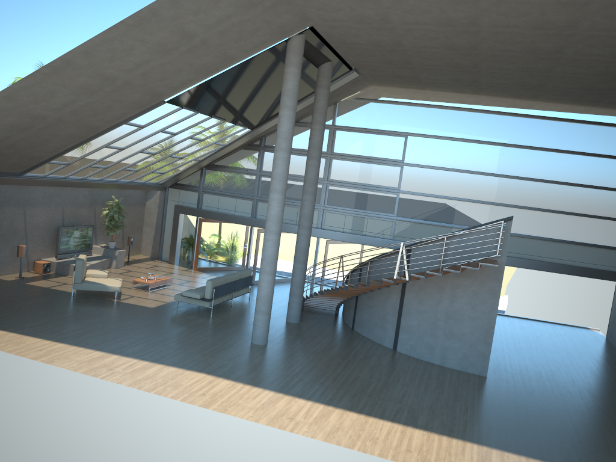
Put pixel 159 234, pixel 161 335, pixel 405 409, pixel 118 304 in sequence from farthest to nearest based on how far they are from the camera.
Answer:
pixel 159 234 → pixel 118 304 → pixel 161 335 → pixel 405 409

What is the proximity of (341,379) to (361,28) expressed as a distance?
285 inches

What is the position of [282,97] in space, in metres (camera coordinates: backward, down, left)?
(-11.69, -2.93, 0.56)

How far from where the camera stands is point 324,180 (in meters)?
18.0

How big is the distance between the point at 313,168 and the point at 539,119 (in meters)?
7.73

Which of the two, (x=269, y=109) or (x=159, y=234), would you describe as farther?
(x=159, y=234)

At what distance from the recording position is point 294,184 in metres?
18.4

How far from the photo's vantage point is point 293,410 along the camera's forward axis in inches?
351

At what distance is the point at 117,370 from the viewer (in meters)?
9.65

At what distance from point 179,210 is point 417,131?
922cm

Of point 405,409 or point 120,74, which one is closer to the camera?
point 405,409

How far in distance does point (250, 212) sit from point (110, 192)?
514 centimetres

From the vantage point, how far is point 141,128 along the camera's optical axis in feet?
44.6

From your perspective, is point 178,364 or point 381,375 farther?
point 381,375

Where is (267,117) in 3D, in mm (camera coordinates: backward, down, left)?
(-16518, -3530, 1257)

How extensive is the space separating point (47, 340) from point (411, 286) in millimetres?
8005

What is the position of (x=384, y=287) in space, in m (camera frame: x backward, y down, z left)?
(-12.98, 1.37, -1.87)

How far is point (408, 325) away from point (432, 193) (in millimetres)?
5820

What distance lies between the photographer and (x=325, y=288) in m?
17.9

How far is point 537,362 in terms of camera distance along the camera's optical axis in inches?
535

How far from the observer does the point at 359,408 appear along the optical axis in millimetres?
9337

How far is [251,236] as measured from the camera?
1903 centimetres

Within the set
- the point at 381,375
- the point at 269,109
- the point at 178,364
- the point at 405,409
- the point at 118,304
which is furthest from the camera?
the point at 269,109
